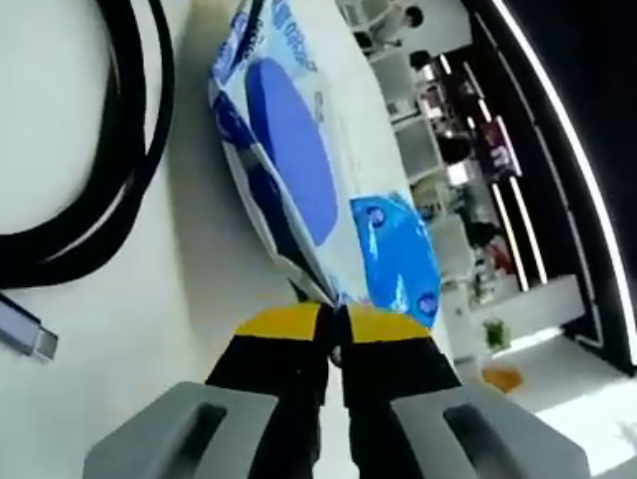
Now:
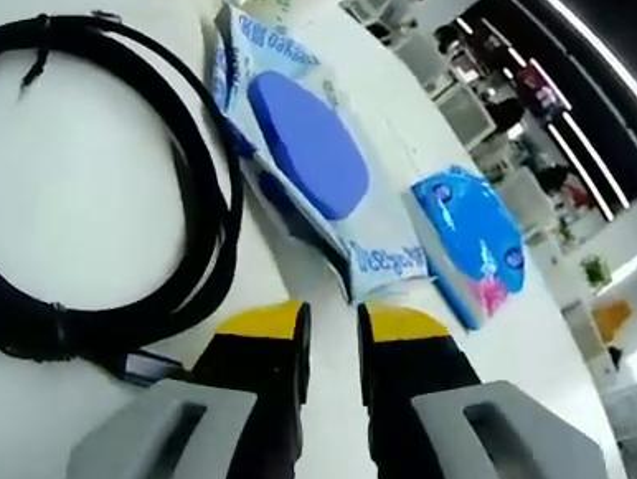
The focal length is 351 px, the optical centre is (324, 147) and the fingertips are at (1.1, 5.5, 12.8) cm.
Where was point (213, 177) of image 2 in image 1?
[141, 114]
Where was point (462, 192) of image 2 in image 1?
[397, 223]
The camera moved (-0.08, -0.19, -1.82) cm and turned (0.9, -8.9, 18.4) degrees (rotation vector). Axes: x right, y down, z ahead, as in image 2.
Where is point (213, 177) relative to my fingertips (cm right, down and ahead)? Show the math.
Match in image 1: (141, 114)
Lens distortion: too large to triangulate
Depth ≈ 13.7 cm
Right of the camera ≈ -4.5 cm
Down from the camera ≈ 1.2 cm
Offset = (right, down, depth) − fingertips = (-4.5, 1.2, 13.7) − (1.1, 5.5, 12.8) = (-5.6, -4.3, 0.9) cm
Is that point where the fingertips would close? no
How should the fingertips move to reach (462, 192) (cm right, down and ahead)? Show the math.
Match in image 1: (397, 223)
Lens distortion: too large to triangulate
Depth ≈ 27.1 cm
Right of the camera ≈ 11.4 cm
Down from the camera ≈ 3.6 cm
Offset = (right, down, depth) − fingertips = (11.4, 3.6, 27.1) − (1.1, 5.5, 12.8) = (10.3, -1.9, 14.3) cm
Is that point where the fingertips would close? no
